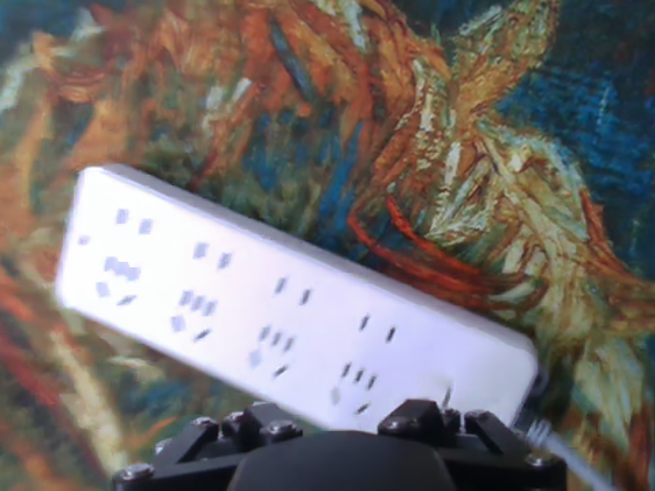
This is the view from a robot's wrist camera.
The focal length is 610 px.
The spot at pixel (184, 122) or the spot at pixel (489, 378), which one's closer?
a. the spot at pixel (184, 122)
b. the spot at pixel (489, 378)
b. the spot at pixel (489, 378)
The spot at pixel (0, 326) or the spot at pixel (163, 194), which one's closer?
a. the spot at pixel (163, 194)
b. the spot at pixel (0, 326)
a. the spot at pixel (163, 194)
The spot at pixel (602, 329) or the spot at pixel (141, 427), which one's closer?
a. the spot at pixel (602, 329)
b. the spot at pixel (141, 427)
a. the spot at pixel (602, 329)
Work out how far the spot at pixel (554, 288) is from the camera's viewpoint.
a. 98.6 centimeters
b. 26.6 centimeters
c. 51.2 centimeters
d. 13.8 centimeters
b. 26.6 centimeters
Work out how far the spot at pixel (0, 326) is from the spot at pixel (141, 427).
a. 13.1 centimeters
b. 26.7 centimeters
a. 13.1 centimeters
Estimate how far the spot at pixel (163, 194) lies from the spot at pixel (184, 122) in the physical scene.
a. 5.2 centimeters
b. 9.2 centimeters
a. 5.2 centimeters
